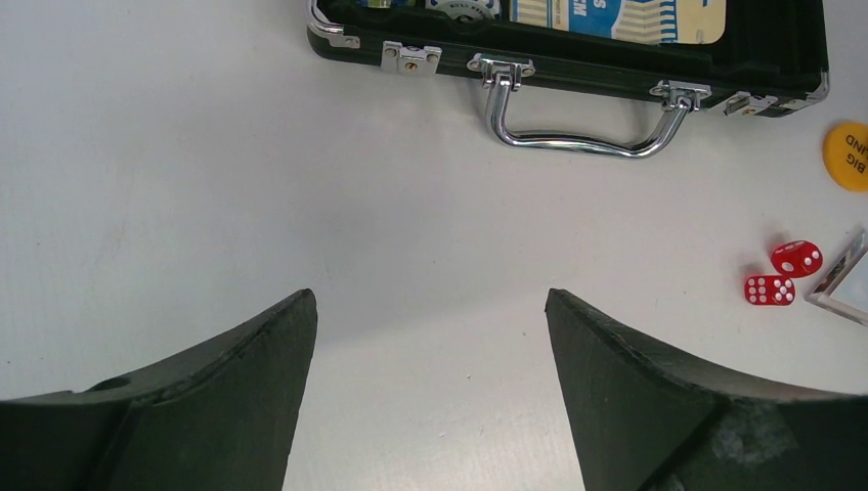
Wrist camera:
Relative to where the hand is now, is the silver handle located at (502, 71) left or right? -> Right
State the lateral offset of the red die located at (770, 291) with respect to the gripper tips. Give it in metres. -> 0.199 m right
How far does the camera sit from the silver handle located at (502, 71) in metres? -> Roughly 0.221 m
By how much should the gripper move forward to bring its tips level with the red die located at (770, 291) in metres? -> Roughly 0.062 m
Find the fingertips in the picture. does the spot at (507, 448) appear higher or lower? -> Lower
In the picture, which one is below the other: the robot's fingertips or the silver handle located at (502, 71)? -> The robot's fingertips
